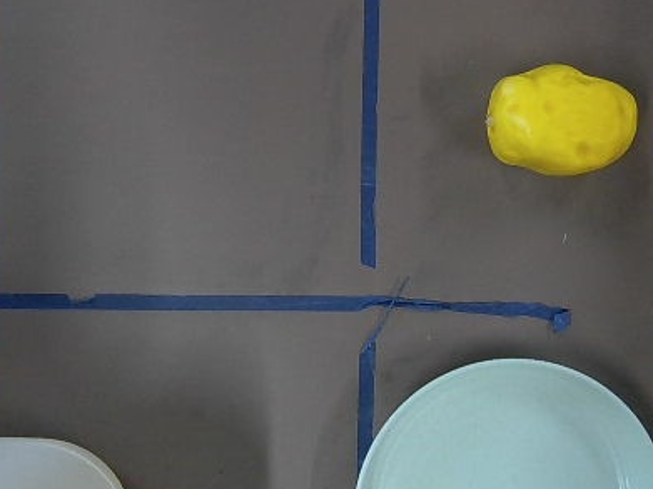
Relative to the camera, the spot at pixel (50, 428) sits at a depth of 50.4 centimetres.
The distance from the camera to the spot at pixel (102, 297) comes out to 50.0 centimetres.
The range from the camera to the spot at pixel (592, 321) is 50.0 centimetres.
Along the camera's viewing axis, the spot at pixel (558, 281) is 49.9 centimetres out.
The range from the camera to the spot at pixel (308, 413) is 50.4 centimetres.
